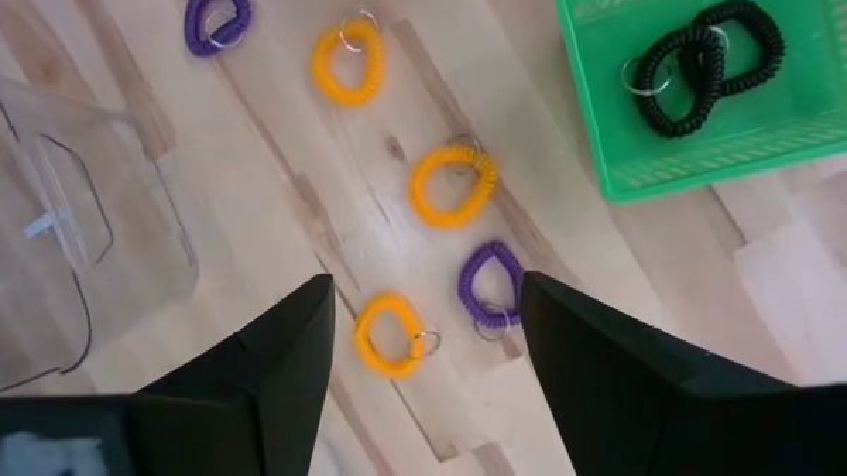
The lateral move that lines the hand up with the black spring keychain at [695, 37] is fifteen centimetres to the right.
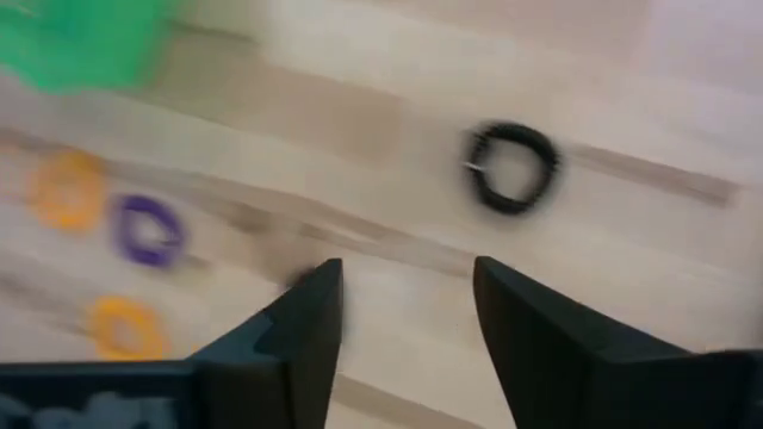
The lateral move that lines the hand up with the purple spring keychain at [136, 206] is eighteen centimetres to the left.
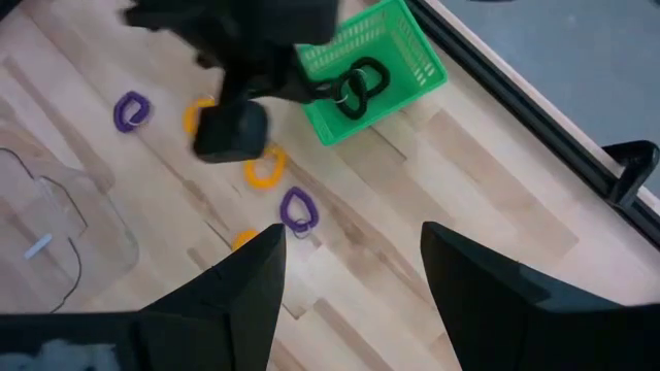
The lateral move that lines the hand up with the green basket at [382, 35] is five centimetres to the right.
